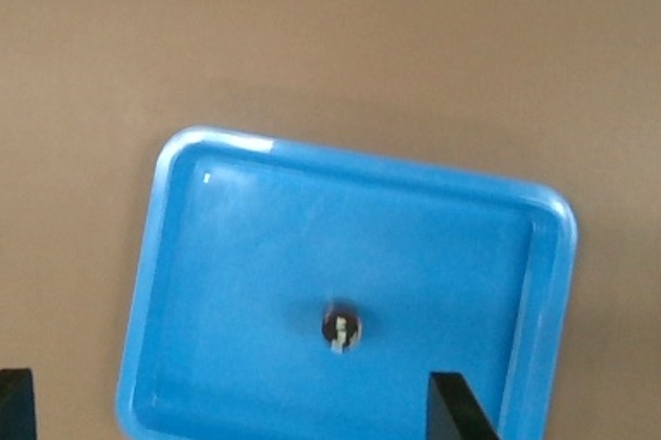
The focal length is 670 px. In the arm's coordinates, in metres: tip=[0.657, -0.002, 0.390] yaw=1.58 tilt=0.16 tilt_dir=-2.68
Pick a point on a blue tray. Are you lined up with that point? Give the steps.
Blue tray: at (269, 232)
Where the gripper would land: (294, 254)
Error right in the image ≈ -0.020 m
Error up in the image ≈ 0.019 m
Image right, in the arm's axes = (cos(yaw), sin(yaw)) = (cos(1.58), sin(1.58)) = (-0.009, 1.000)
Image up, in the arm's axes = (-sin(yaw), cos(yaw)) = (-1.000, -0.009)
Move = error right × image right + error up × image up = -0.020 × (-0.009, 1.000) + 0.019 × (-1.000, -0.009) = (-0.019, -0.020) m
Target = tip + move = (0.657, -0.002) + (-0.019, -0.020) = (0.638, -0.022) m
Length of the move = √((-0.019)² + (-0.020)²) = 0.028 m
Lined up (within 0.02 m)? 0.028 ≥ 0.02, so no
